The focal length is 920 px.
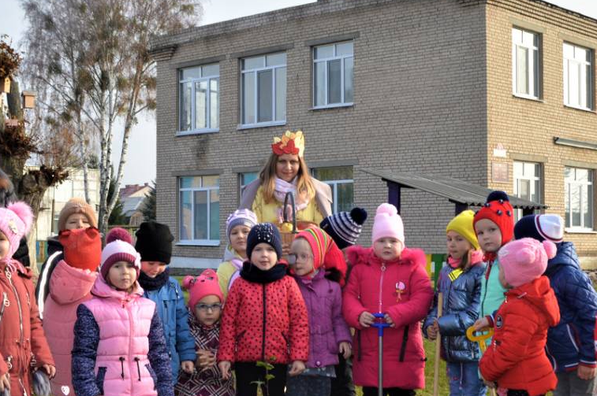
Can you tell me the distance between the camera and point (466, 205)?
13.2 m

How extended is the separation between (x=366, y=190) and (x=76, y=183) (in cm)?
2848

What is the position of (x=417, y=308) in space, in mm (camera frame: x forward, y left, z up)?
(6065, -778, -726)

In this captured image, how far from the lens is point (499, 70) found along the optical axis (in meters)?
22.0

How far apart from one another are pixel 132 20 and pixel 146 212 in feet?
30.1

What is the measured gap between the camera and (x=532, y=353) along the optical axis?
523 cm

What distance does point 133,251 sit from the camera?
5147mm

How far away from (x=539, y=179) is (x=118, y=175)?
57.4 ft

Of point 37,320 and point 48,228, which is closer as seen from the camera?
point 37,320

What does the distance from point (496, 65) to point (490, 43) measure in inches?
21.2

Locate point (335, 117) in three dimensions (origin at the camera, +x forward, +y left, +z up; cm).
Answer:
(2448, -97, 213)

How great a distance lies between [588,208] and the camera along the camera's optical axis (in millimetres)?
25321

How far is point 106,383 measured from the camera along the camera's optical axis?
4.97 metres

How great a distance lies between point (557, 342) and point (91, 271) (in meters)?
2.82

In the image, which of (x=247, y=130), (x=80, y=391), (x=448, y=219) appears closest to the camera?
(x=80, y=391)

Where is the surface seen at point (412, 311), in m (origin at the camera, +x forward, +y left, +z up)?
(6.04, -0.74, -0.74)

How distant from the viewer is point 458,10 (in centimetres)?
2211

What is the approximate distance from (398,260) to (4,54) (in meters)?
4.41

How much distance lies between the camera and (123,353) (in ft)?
16.5

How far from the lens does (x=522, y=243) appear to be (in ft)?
17.1

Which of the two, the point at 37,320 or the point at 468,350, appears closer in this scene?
the point at 37,320

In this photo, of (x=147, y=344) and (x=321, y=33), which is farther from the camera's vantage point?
(x=321, y=33)

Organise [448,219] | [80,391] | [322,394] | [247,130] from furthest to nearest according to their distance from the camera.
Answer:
[247,130] → [448,219] → [322,394] → [80,391]
